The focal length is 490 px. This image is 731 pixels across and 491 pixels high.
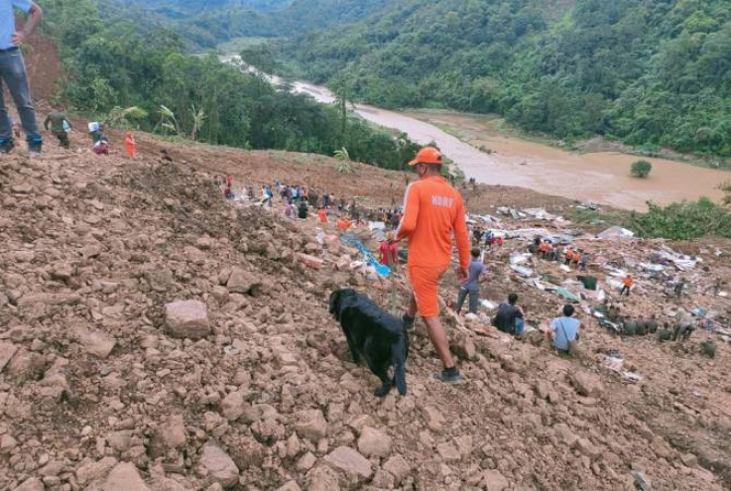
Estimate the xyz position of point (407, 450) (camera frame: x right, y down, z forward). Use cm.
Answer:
(21, 102, 242)

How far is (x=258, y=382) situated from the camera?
7.87 feet

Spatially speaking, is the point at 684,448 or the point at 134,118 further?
the point at 134,118

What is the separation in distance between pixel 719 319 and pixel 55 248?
33.2ft

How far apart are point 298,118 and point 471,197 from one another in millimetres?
12158

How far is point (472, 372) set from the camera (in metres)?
3.24

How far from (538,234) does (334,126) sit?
16.9 metres

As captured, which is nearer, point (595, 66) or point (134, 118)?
point (134, 118)

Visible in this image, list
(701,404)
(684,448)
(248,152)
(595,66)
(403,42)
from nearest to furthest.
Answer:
1. (684,448)
2. (701,404)
3. (248,152)
4. (595,66)
5. (403,42)

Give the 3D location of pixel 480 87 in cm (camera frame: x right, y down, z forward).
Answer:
(1198, -1642, 5088)

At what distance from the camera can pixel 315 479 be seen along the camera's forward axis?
2043 millimetres

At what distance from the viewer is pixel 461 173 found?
26625 mm

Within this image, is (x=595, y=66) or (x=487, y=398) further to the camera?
(x=595, y=66)

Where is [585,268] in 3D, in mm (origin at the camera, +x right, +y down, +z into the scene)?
(4771, 494, 10586)

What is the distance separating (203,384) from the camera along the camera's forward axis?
2248 millimetres

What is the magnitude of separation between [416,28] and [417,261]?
250 ft

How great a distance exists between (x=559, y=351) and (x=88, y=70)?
23.0 meters

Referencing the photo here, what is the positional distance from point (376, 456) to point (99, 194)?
2.76 metres

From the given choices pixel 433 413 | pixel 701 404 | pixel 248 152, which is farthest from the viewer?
pixel 248 152

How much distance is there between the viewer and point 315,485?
2020 millimetres

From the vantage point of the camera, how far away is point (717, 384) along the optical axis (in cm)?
548

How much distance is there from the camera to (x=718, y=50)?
39.7m

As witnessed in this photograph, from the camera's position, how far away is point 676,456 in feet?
11.1
